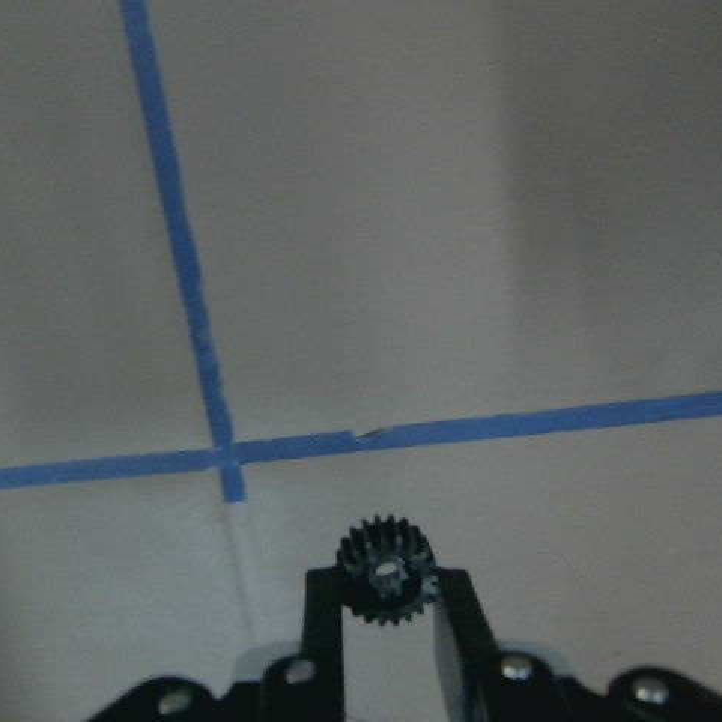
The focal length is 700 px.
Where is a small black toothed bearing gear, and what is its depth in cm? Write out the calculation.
Pixel: (378, 579)
Edge pixels: (379, 517), (395, 623)
Span in pixels = √((395 - 379)² + (623 - 517)²) = 107 px
Physical span ≈ 2.4 cm
Distance = focal length × physical span / span in pixels = 700 × 2.4 / 107 = 15.7 cm
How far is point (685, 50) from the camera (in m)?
0.20
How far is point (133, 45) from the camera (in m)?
0.22
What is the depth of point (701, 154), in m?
0.21
